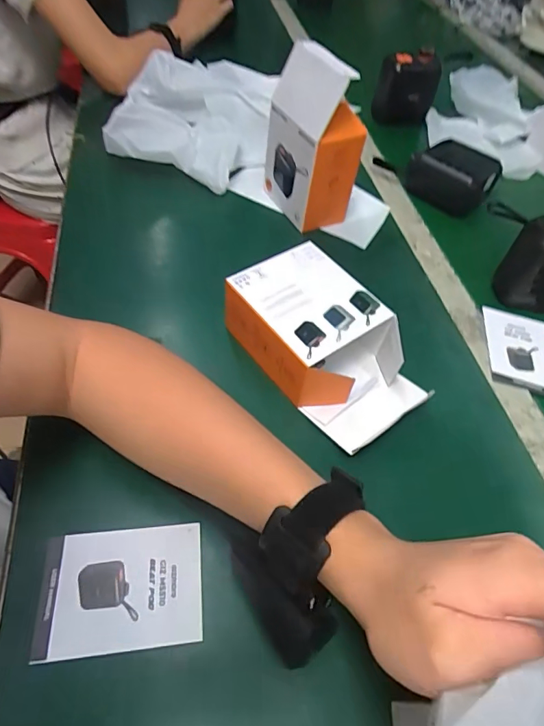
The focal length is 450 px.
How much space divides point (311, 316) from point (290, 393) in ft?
0.221

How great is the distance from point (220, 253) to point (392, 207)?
23.5 centimetres

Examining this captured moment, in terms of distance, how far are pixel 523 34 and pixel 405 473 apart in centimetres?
109.3

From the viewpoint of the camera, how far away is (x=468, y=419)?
390mm

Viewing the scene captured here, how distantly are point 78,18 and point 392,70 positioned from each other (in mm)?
481

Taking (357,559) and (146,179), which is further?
(146,179)

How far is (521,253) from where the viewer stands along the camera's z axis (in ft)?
1.503

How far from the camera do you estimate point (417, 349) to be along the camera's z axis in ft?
1.407

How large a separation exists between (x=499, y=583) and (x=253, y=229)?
486 millimetres

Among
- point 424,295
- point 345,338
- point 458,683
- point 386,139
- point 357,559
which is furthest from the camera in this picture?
point 386,139

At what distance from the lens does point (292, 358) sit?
1.114 feet

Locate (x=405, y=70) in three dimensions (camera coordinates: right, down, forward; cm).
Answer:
(20.4, -44.4, 66.0)

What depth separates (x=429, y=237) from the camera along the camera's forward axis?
21.42 inches

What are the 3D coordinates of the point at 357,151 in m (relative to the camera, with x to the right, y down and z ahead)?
(0.092, -0.227, 0.470)

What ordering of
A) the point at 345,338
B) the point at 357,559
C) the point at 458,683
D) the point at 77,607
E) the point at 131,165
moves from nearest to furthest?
the point at 458,683, the point at 357,559, the point at 77,607, the point at 345,338, the point at 131,165

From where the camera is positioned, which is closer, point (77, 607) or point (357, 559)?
point (357, 559)

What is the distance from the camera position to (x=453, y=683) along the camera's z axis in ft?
0.556

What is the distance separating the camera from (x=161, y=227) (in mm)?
623

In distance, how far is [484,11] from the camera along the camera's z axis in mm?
1119

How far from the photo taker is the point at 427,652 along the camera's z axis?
174mm

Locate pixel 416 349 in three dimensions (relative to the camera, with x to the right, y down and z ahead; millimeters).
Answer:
(138, -13, 428)

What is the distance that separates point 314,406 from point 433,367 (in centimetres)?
12.3

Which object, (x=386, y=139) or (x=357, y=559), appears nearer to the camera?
(x=357, y=559)
